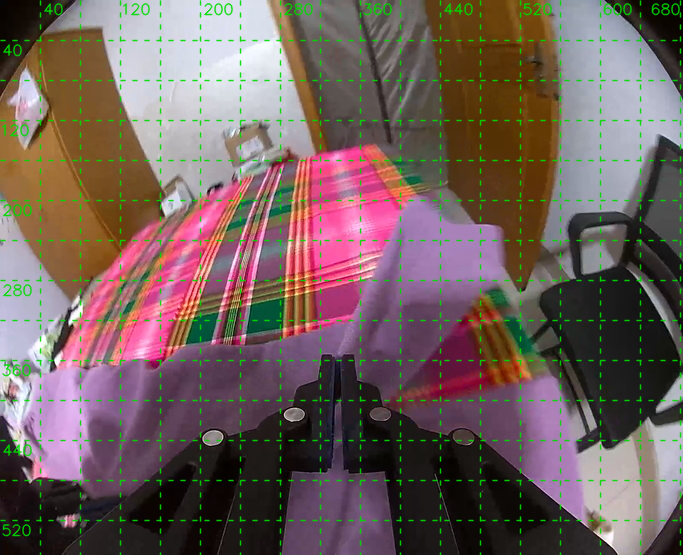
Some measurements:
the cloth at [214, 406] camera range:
17.0 cm
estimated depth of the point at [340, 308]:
22.4 cm
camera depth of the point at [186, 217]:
51.3 cm
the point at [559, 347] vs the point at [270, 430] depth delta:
65.0 cm
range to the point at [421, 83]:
117.5 cm
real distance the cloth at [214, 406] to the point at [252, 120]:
138.0 cm
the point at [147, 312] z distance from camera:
29.8 cm
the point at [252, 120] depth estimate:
108.4 cm
